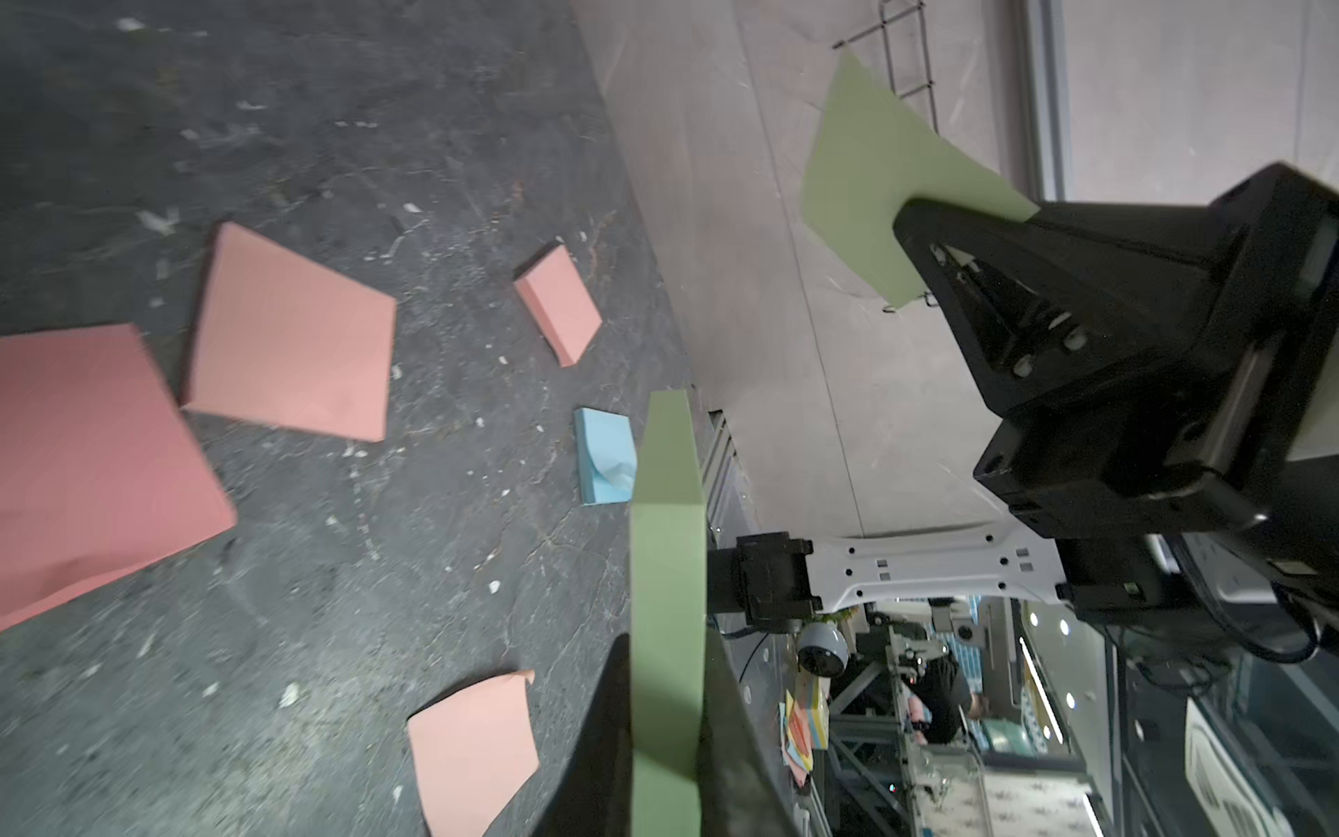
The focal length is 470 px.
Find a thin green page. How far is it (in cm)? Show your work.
Pixel: (881, 161)
Edges: (837, 254), (936, 134)
Apparent size = sqrt((936 - 837)^2 + (254 - 134)^2) = 156 px
True size ≈ 5.3 cm
Depth = focal length * true size / apparent size = 470 * 5.3 / 156 = 16.0 cm
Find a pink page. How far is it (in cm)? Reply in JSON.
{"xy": [114, 495], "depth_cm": 14.8}
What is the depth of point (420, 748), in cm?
22.8
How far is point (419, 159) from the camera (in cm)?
30.1
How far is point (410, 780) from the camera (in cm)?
22.2
